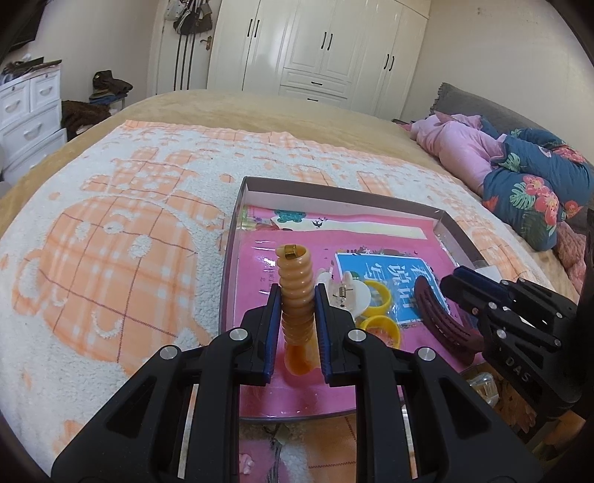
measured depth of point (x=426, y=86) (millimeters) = 1914
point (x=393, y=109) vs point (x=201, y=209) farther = point (x=393, y=109)
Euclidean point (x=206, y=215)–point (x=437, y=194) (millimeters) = 480
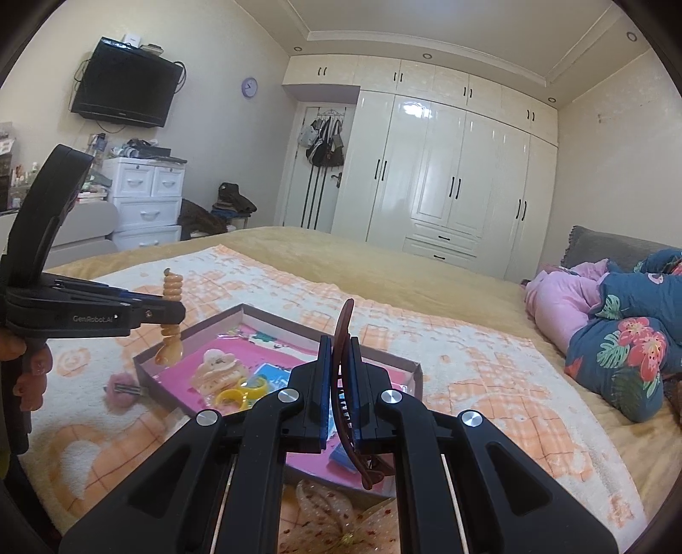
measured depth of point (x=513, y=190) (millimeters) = 2205
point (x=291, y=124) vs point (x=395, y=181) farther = point (x=291, y=124)
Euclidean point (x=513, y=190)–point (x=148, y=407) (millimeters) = 3070
